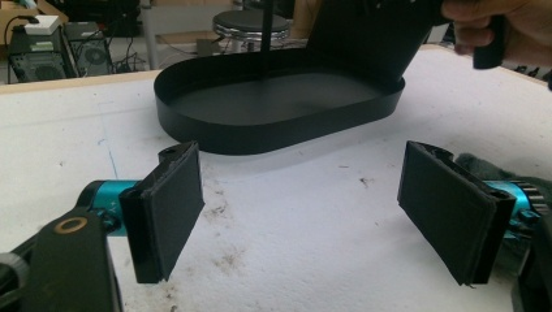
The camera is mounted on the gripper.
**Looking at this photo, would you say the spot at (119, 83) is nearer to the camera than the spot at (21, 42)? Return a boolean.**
true

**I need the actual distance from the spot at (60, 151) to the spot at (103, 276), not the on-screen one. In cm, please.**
23 cm

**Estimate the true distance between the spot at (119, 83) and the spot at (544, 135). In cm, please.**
50 cm

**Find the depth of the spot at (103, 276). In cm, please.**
5 cm

